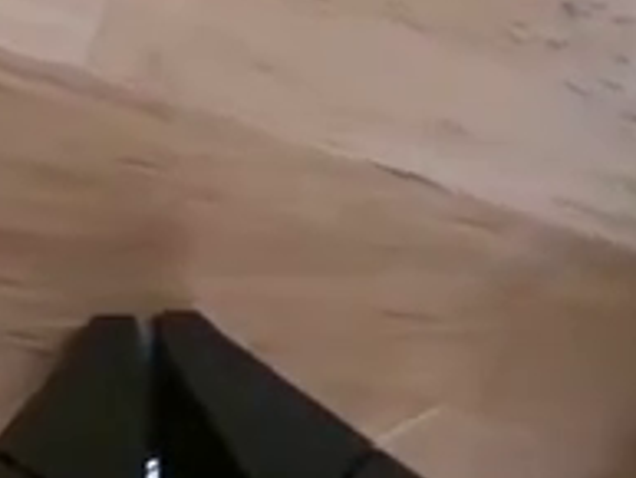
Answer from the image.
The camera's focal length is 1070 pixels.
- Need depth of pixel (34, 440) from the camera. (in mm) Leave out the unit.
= 74
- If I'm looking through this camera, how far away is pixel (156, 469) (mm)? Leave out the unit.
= 93
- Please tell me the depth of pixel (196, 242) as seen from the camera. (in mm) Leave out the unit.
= 101
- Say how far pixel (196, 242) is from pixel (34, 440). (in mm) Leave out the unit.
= 32
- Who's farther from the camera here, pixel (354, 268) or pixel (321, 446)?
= pixel (354, 268)
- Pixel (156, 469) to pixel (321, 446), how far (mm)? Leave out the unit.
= 22
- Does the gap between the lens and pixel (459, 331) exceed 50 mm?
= yes
